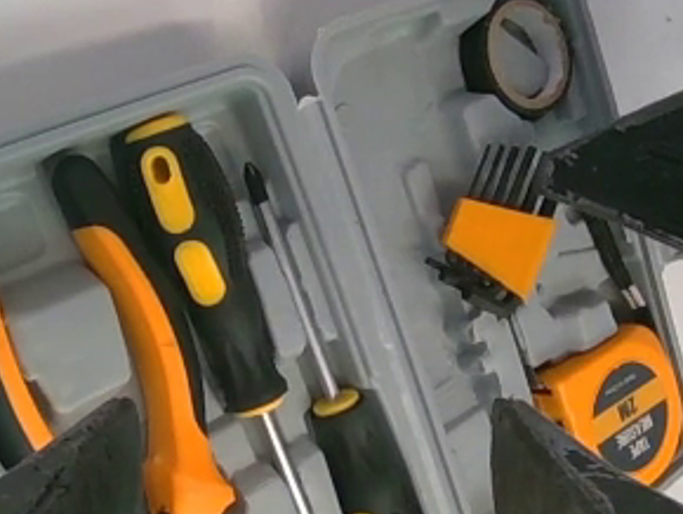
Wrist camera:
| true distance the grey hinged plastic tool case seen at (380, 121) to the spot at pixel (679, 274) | 0.168 metres |
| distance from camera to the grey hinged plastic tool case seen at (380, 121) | 0.301 metres |
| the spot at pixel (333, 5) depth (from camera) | 0.299 metres |
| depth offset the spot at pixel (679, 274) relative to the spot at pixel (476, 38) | 0.081 metres |
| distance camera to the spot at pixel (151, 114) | 0.241 metres |
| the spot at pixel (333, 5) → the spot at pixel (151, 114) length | 0.085 metres |
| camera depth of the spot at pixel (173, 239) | 0.239 metres |
